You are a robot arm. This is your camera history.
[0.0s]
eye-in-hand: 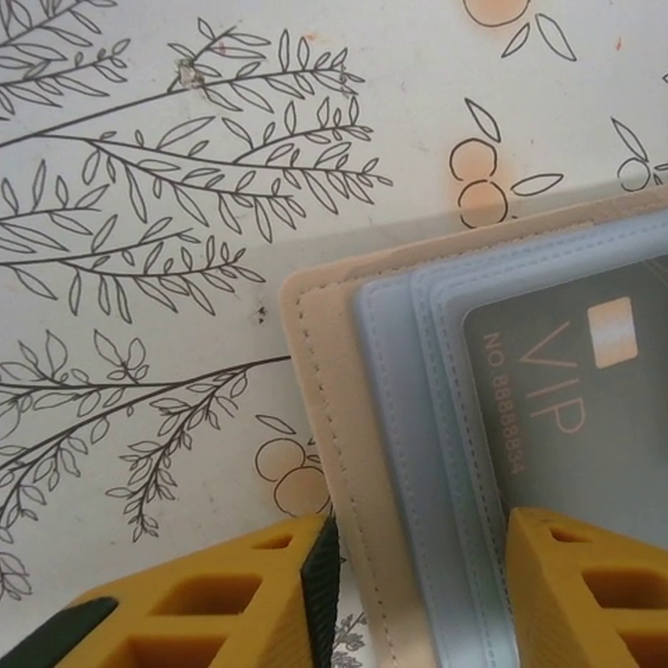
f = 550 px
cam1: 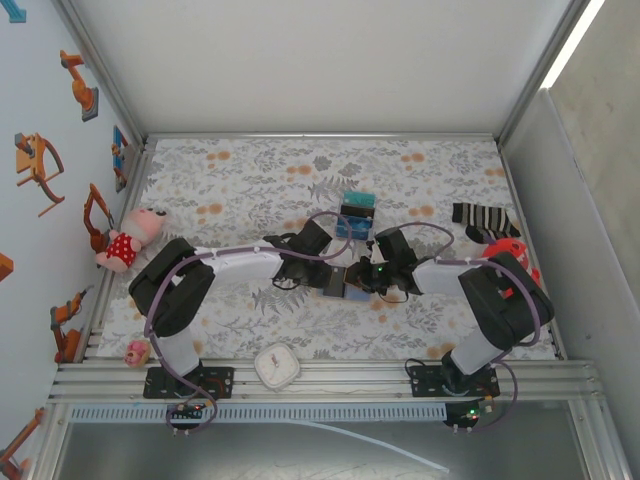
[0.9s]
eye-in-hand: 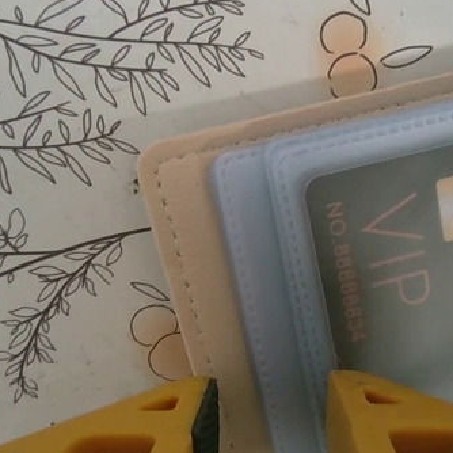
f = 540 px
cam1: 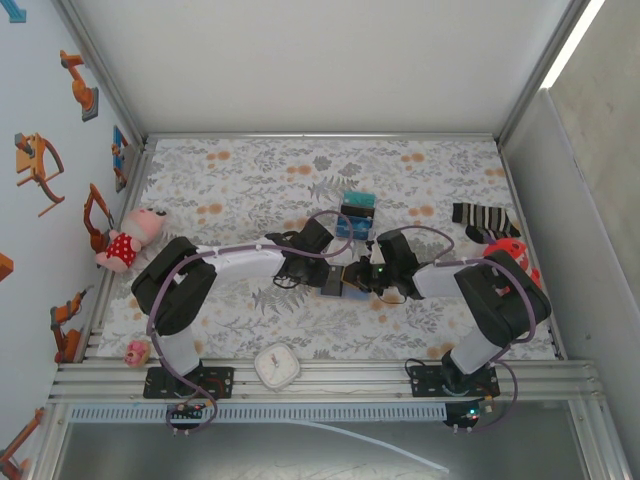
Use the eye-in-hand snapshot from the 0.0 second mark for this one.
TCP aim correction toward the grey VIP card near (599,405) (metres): right 0.033, up 0.017
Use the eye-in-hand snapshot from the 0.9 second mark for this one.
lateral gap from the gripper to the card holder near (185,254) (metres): left 0.015
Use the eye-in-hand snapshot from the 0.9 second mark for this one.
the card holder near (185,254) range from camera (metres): 0.094
